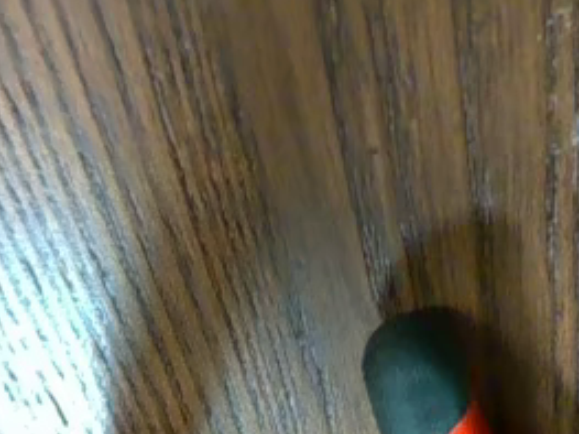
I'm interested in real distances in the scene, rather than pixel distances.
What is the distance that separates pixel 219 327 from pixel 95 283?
1.4cm

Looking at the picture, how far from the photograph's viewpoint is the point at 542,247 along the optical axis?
0.075 m

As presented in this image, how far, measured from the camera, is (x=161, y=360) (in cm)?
8.6

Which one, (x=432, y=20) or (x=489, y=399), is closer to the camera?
(x=432, y=20)

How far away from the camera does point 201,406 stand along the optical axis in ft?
0.295

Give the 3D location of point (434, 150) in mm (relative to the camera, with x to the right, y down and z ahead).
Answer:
(15, -7, 71)

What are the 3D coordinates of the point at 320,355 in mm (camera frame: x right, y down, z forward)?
(4, 17, 85)

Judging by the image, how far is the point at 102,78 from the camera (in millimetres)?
70

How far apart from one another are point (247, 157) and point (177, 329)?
0.93 inches

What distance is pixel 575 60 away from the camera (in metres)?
0.065

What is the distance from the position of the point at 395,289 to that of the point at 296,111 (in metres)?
0.023

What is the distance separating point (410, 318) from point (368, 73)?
26 millimetres

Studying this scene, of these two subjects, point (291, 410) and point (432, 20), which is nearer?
point (432, 20)

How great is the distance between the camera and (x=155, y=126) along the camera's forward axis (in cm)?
7.2

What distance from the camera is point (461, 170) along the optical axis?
72 millimetres

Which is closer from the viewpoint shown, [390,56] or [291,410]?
[390,56]

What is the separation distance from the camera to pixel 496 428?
8.9 centimetres

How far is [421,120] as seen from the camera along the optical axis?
0.069 metres

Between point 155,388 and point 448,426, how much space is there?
36 mm

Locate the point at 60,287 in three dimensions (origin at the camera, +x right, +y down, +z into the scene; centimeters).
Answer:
(-2.4, 0.8, 8.2)
